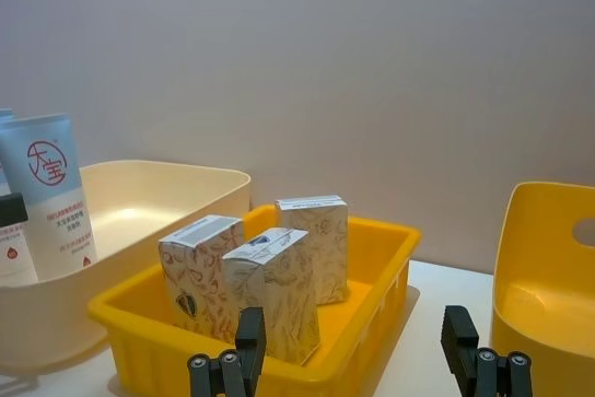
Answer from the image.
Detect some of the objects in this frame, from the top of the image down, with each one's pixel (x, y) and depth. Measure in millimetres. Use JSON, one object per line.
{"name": "small patterned box", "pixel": [325, 218], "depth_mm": 386}
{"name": "small patterned box", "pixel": [190, 256], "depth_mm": 301}
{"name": "small patterned box", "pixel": [272, 272], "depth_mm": 281}

